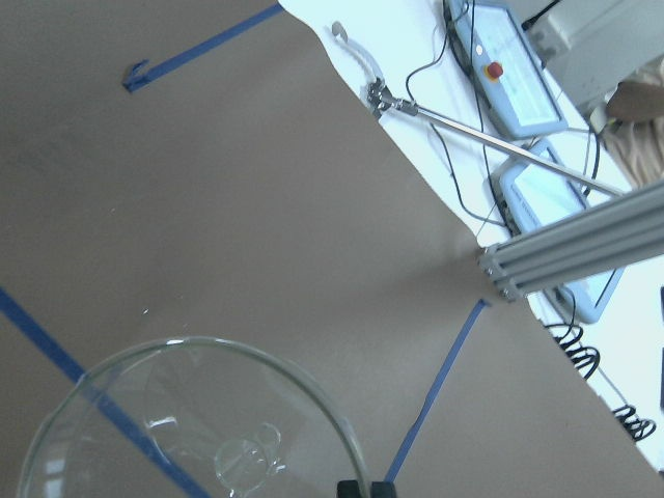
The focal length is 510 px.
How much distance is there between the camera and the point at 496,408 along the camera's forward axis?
52.4 cm

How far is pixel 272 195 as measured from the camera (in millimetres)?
444

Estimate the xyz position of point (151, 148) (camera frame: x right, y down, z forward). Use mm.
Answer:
(-173, -78, 392)

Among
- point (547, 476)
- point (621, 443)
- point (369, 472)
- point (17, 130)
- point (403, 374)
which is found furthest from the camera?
point (621, 443)

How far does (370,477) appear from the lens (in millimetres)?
418

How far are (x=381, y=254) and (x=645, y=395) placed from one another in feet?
1.942

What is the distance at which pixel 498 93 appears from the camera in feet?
2.933

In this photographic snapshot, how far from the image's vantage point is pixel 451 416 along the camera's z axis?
486mm

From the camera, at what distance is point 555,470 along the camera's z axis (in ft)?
1.797

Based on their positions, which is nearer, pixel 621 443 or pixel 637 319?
pixel 621 443

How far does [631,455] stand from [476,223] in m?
0.375

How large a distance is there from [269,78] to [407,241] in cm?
20.9

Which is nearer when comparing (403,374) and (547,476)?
(403,374)

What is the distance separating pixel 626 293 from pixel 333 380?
2.203 ft

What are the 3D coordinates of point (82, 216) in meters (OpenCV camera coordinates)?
(-0.202, -0.023, 0.348)

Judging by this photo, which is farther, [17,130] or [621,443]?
[621,443]

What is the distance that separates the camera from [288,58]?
50.4 centimetres

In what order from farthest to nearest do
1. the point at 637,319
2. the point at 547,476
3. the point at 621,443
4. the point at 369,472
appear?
the point at 637,319 > the point at 621,443 > the point at 547,476 > the point at 369,472

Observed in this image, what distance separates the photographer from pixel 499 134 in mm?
903

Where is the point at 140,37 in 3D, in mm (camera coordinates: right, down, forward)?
(-192, -173, 412)

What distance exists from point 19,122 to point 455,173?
58.8 cm

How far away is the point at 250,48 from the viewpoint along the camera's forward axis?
1.565 feet

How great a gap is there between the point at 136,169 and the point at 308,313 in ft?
0.575
